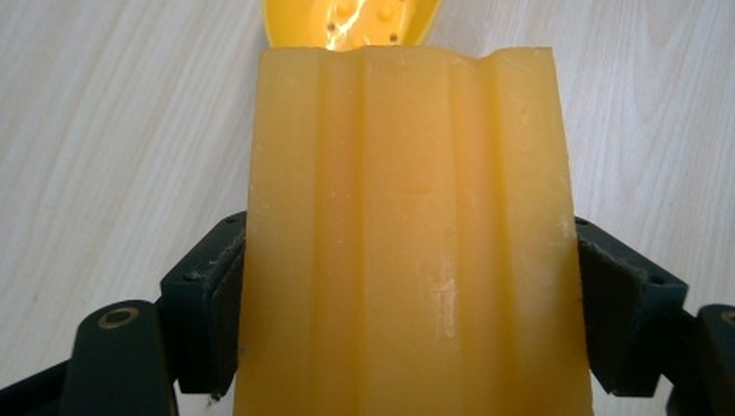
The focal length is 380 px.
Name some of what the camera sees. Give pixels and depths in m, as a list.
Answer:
- bowl (347,23): 0.200 m

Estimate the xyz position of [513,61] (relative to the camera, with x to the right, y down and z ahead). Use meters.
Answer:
(0.032, -0.032, 0.083)

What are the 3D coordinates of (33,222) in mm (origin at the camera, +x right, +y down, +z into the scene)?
(-185, 8, 207)

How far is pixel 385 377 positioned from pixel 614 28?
0.224 meters

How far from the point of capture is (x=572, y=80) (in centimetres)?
19.7

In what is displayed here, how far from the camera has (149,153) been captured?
0.684 ft

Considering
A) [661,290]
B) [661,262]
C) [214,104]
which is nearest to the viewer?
[661,290]

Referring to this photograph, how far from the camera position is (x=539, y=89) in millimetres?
82

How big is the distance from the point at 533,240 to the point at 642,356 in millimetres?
27

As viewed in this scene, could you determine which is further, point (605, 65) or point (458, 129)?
point (605, 65)

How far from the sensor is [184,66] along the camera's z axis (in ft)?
0.711

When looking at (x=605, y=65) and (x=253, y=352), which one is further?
(x=605, y=65)

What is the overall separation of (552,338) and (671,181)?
0.542 ft

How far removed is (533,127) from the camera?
3.15 inches

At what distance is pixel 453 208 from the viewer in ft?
0.251

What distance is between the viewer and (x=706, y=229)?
7.08 inches

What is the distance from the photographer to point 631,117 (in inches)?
7.54
